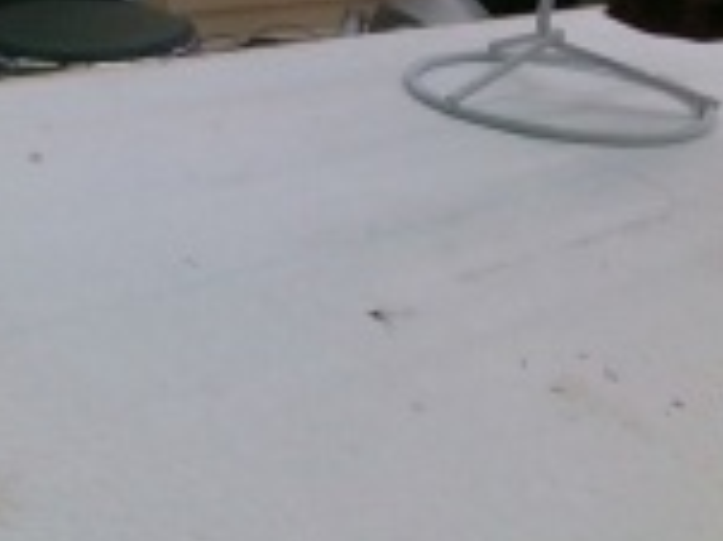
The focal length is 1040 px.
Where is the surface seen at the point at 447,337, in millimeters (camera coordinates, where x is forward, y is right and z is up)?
(296, 22, -17)

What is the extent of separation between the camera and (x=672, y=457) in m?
0.258

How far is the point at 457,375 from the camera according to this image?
27.8 cm

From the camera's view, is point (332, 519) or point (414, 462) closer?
point (332, 519)

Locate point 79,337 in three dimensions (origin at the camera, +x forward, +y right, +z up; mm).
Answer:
(267, -74, -18)

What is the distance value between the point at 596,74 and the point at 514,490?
1.360 ft

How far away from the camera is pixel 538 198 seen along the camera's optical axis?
410mm

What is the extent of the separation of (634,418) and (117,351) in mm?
126

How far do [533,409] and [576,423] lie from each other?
10mm

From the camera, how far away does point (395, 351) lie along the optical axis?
0.284 metres

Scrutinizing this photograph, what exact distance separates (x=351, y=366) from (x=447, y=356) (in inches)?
1.09

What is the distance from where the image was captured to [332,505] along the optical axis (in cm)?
22.1

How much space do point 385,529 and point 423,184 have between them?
0.212 meters

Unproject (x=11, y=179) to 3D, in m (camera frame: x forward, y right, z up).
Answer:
(0.366, -0.128, 0.033)

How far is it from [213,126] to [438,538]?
0.894 feet

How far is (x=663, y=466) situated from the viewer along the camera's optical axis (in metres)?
0.253

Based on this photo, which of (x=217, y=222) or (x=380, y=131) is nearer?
(x=217, y=222)

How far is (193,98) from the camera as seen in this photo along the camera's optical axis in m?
0.489

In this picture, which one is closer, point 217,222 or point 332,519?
point 332,519

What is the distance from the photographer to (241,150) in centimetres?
42.4

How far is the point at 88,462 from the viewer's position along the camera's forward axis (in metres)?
0.220

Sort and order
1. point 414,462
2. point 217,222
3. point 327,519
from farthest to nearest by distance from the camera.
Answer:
point 217,222 > point 414,462 > point 327,519

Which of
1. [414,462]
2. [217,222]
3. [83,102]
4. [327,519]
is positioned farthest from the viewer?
[83,102]
